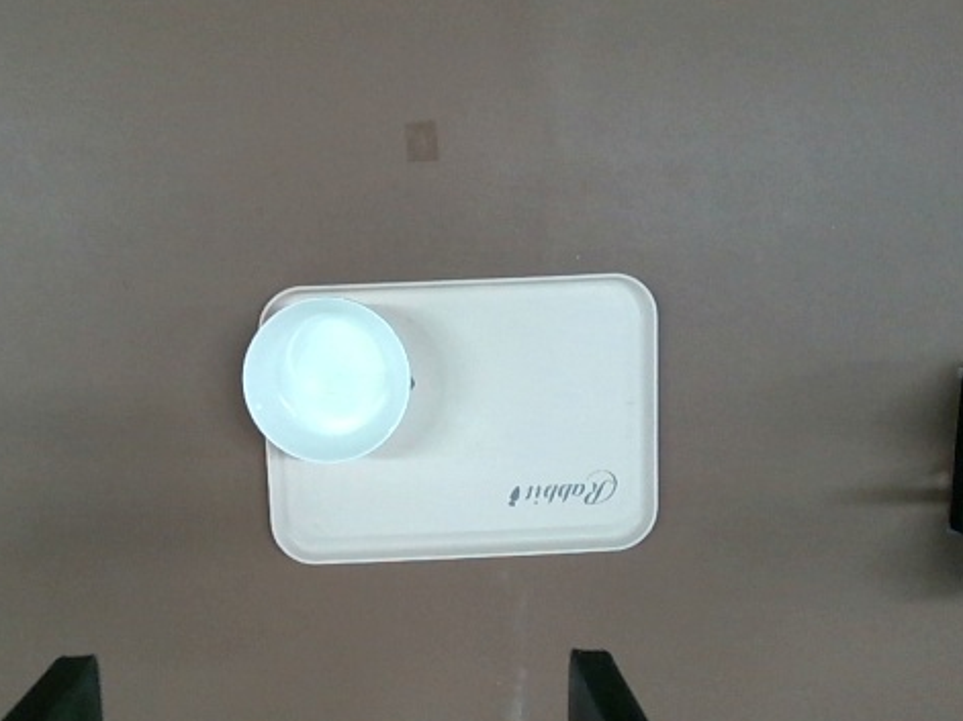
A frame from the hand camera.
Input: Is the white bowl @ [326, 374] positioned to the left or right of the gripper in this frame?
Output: Should be left.
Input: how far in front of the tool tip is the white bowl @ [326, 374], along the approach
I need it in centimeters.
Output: 43.9cm from the fingertips.
